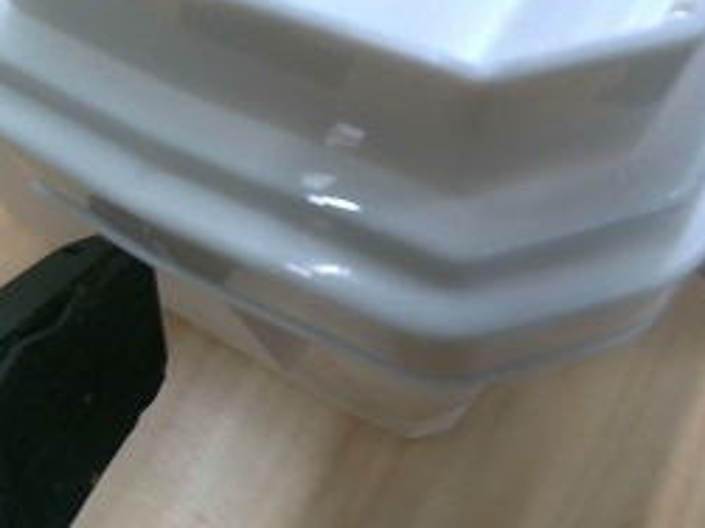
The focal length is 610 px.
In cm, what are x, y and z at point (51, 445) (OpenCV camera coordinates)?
(-3.2, 2.0, 7.0)

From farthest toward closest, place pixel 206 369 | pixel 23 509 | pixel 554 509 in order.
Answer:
1. pixel 206 369
2. pixel 554 509
3. pixel 23 509

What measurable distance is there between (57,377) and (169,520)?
10.8 centimetres

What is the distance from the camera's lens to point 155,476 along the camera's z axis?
0.17m

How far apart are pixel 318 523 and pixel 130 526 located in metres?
0.05

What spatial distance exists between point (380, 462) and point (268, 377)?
3.9 centimetres

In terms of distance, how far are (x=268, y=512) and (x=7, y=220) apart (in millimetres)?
122

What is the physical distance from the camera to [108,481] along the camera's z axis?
0.17 m

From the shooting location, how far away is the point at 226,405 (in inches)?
6.84

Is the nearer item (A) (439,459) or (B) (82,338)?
(B) (82,338)

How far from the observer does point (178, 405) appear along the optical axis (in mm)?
175

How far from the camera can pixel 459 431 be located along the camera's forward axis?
0.17 m

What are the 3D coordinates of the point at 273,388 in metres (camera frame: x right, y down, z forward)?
(-0.022, 0.035, 0.175)

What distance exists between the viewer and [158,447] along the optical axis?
0.17 meters

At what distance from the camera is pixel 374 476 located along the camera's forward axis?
0.16 m

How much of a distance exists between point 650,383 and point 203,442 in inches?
4.97

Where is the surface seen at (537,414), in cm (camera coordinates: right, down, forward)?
(5.2, 4.2, 16.7)

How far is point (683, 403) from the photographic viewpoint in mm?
164

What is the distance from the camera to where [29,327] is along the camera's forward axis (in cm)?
6.8

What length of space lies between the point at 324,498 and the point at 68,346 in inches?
4.23

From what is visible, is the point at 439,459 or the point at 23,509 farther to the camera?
the point at 439,459

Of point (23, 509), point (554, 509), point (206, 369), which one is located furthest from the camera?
point (206, 369)
